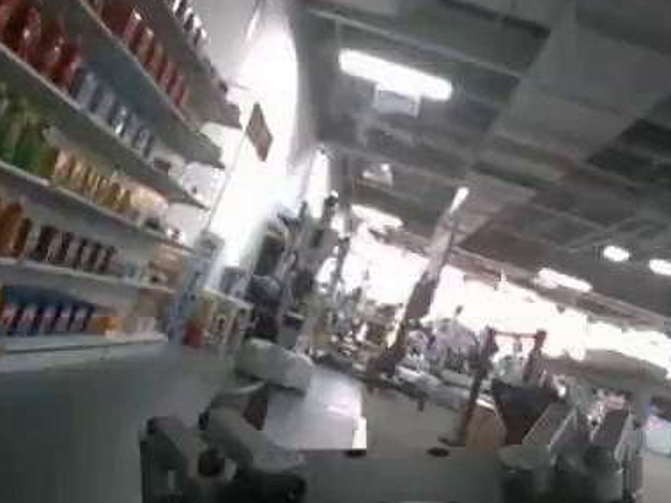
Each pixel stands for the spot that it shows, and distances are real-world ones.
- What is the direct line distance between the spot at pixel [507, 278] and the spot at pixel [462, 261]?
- around 2.4 feet
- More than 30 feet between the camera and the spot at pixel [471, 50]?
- nope
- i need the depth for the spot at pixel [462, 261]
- around 30.0 feet
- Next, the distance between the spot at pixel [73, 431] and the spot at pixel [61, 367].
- around 3.4 feet
